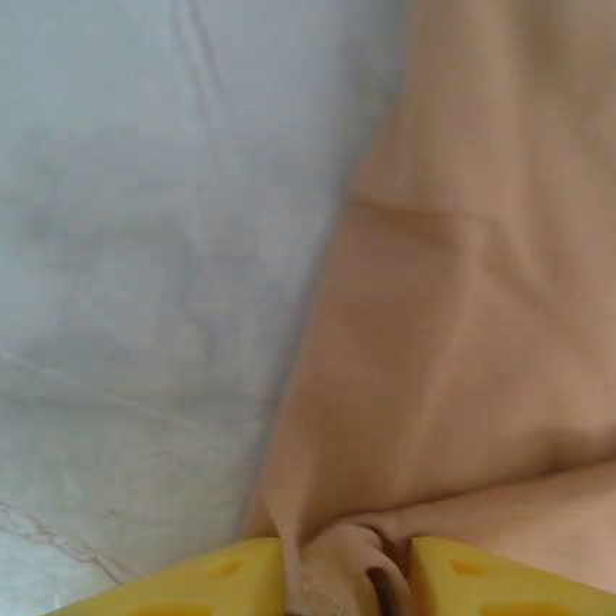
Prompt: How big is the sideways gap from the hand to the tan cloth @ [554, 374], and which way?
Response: Looks like 3.7 centimetres to the right.

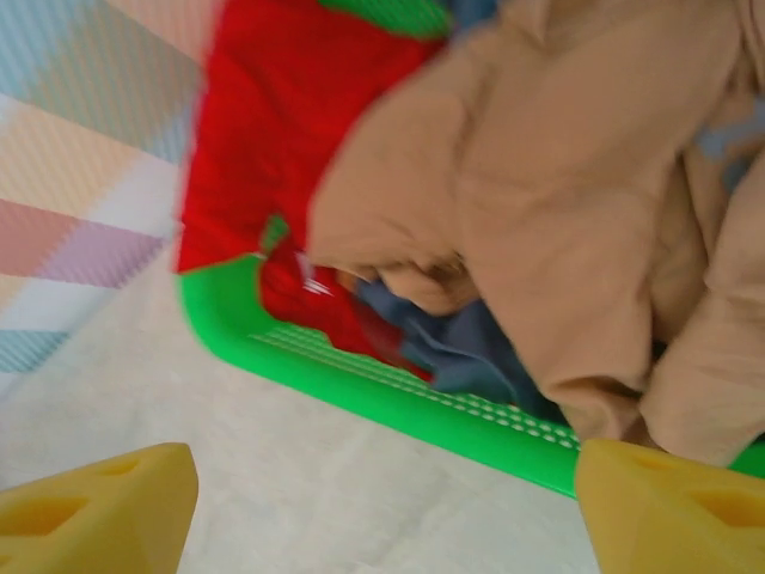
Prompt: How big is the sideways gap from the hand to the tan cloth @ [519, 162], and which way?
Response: Looks like 5.7 centimetres to the right.

